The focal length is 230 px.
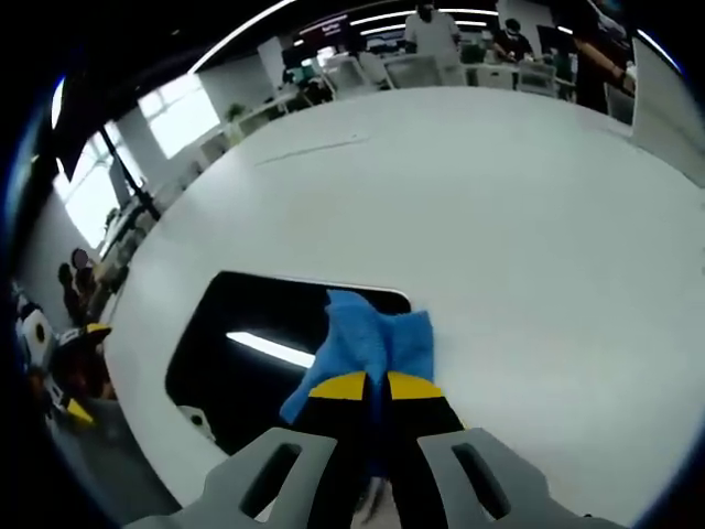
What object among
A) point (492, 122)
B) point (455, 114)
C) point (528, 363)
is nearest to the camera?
point (528, 363)

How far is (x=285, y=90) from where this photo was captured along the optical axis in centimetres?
299.7

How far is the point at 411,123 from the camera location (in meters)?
0.387

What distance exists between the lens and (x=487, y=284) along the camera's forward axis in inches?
6.01

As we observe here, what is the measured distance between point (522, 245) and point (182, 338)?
0.349 m

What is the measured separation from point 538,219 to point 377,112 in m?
0.500

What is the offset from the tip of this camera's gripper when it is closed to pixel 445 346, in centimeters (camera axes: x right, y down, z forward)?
(3.9, -0.7, 0.8)

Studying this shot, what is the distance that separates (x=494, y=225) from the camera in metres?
0.184

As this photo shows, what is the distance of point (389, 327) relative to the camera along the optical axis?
120 millimetres

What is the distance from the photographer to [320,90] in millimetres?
3133

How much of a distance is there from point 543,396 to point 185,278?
413mm

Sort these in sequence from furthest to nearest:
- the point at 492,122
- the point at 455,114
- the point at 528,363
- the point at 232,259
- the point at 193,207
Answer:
the point at 193,207 → the point at 455,114 → the point at 492,122 → the point at 232,259 → the point at 528,363

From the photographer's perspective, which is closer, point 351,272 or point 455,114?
point 351,272

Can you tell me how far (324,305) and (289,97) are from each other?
405.0cm

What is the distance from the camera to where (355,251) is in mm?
205

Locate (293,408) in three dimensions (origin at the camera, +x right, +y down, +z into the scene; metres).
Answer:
(-0.044, 0.084, 0.119)

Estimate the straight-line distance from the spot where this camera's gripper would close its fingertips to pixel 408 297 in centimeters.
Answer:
5.5

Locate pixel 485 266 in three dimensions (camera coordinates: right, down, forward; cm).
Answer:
(9.2, -0.3, 16.2)

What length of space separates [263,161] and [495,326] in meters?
0.554

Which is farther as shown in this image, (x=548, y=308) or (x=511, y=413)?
(x=548, y=308)

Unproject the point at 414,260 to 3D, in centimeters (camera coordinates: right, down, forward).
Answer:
(3.9, -0.8, 18.3)

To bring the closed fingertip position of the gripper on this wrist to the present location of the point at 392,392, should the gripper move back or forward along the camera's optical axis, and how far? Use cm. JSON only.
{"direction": "back", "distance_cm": 4.0}

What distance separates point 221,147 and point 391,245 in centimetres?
502.7

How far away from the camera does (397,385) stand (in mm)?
94

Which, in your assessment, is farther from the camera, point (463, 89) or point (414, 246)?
point (463, 89)

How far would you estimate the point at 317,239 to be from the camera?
0.752 feet

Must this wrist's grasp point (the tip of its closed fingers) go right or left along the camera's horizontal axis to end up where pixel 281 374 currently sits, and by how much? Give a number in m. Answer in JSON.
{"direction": "left", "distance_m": 0.070}
